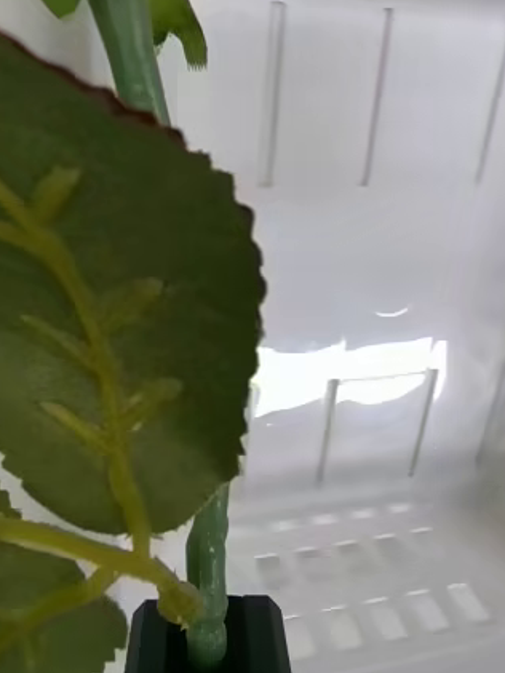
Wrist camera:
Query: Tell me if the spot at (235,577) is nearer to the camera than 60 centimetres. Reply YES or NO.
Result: YES
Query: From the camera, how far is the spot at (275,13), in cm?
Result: 24.0 centimetres
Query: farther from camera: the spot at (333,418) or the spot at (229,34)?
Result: the spot at (333,418)
